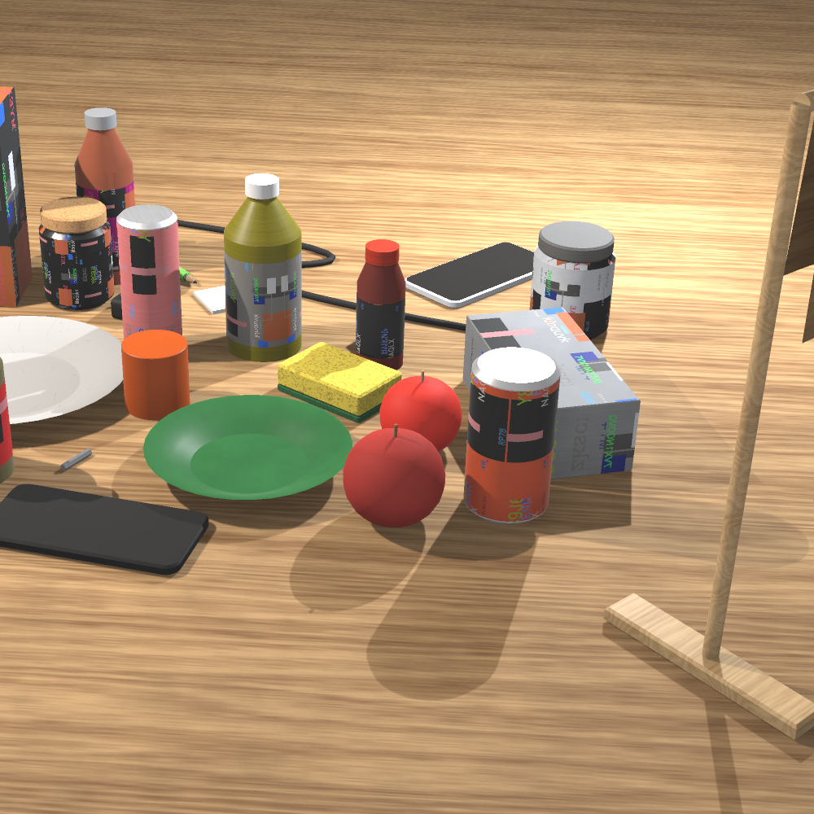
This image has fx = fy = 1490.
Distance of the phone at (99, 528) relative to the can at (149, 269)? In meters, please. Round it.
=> 0.3 m.
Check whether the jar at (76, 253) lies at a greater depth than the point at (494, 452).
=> Yes.
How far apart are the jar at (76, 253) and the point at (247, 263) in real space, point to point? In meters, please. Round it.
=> 0.2 m.
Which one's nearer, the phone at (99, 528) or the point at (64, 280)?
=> The phone at (99, 528).
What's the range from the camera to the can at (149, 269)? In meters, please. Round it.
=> 1.3 m.
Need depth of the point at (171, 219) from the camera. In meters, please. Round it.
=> 1.3 m.
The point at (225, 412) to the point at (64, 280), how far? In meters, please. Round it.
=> 0.3 m.
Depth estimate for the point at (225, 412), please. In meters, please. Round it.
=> 1.2 m.
